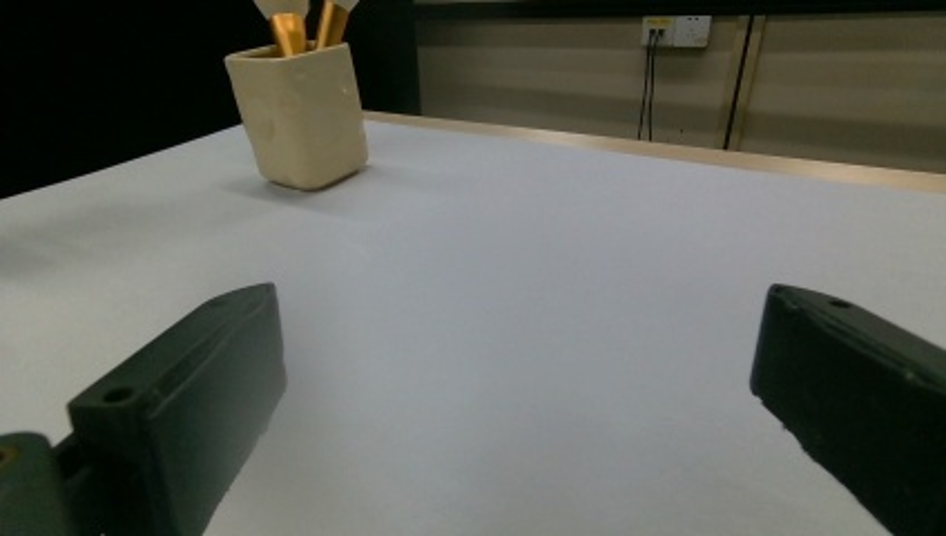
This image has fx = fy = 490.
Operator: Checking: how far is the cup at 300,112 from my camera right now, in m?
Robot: Roughly 0.38 m.
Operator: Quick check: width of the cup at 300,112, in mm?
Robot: Roughly 98 mm.
